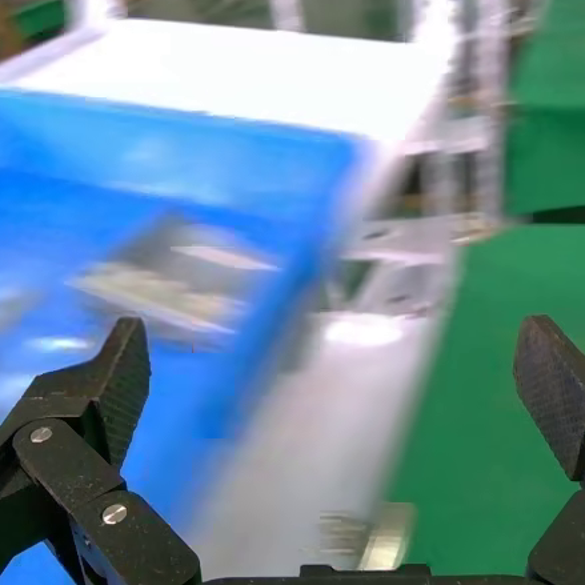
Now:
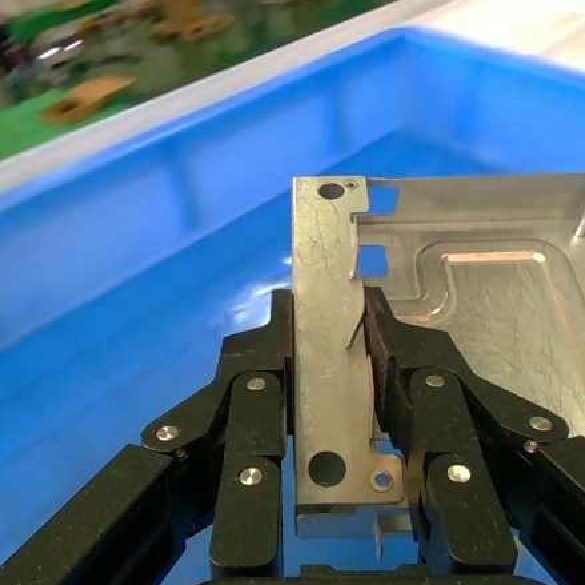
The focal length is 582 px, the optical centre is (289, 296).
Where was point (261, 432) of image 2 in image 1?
on the gripper
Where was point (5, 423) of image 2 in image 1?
out of view
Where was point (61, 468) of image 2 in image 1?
out of view
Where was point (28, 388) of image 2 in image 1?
out of view
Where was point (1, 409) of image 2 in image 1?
out of view
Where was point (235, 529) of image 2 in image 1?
on the gripper
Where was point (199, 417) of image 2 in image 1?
on the gripper
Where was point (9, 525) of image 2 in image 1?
out of view
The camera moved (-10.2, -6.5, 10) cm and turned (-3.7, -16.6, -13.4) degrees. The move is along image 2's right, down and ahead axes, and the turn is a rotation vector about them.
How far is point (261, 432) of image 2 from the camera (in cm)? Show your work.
In image 1: it moves with the camera, so can't triangulate
Depth: about 10.8 cm
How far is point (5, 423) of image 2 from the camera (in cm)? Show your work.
In image 1: out of view, so can't triangulate
Depth: about 28.7 cm
